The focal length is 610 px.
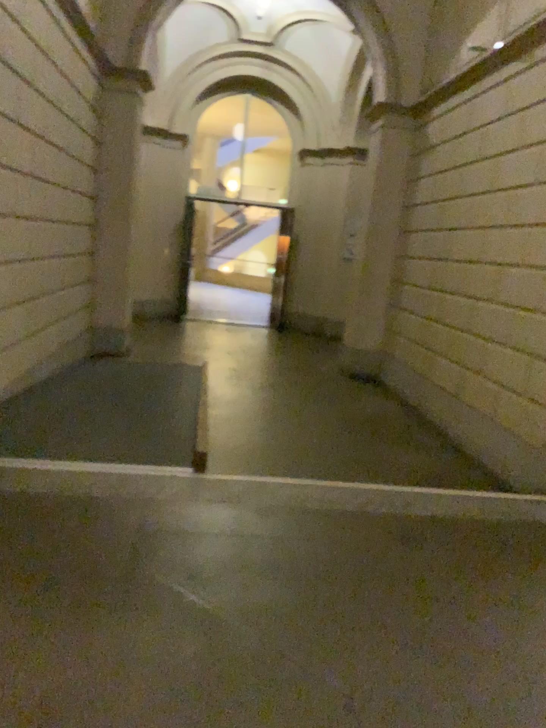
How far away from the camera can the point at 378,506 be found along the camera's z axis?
262cm

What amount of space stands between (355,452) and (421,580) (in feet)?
8.23

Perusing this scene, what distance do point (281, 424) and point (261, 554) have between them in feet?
9.48

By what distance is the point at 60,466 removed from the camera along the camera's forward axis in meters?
2.70

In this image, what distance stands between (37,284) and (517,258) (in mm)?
3392

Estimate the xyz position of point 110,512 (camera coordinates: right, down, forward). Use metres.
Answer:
(-0.61, 0.59, 2.30)

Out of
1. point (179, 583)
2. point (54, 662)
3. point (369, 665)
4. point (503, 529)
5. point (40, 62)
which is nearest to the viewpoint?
point (54, 662)

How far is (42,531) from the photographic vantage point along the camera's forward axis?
2.10 m

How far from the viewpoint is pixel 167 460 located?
306 centimetres

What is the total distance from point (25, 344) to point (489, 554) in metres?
3.30

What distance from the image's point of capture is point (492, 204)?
4641 mm

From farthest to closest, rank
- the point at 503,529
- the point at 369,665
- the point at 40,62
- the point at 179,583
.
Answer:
the point at 40,62 → the point at 503,529 → the point at 179,583 → the point at 369,665

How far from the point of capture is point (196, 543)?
2.13 meters

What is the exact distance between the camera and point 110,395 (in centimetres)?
431

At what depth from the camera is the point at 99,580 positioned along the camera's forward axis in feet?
6.07

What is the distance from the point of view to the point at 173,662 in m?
1.53

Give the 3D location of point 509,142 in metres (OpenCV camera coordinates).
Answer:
(1.74, -1.56, 4.47)

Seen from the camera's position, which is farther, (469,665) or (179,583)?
(179,583)

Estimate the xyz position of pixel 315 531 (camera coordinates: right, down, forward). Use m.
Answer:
(0.17, 0.67, 2.31)

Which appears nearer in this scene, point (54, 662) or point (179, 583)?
point (54, 662)

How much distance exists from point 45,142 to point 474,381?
3629 millimetres

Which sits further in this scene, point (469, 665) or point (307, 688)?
point (469, 665)

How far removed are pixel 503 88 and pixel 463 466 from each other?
9.33 ft
